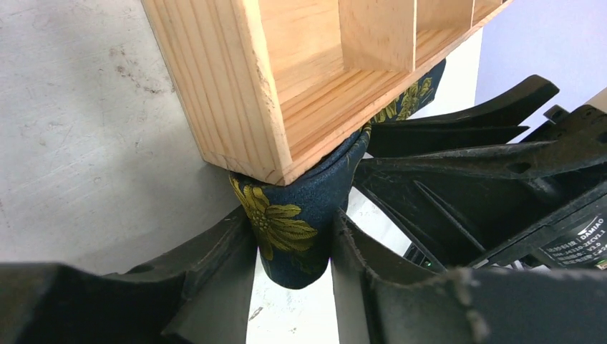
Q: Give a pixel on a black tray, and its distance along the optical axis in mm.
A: no black tray visible
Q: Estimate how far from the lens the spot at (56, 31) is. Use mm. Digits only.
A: 88
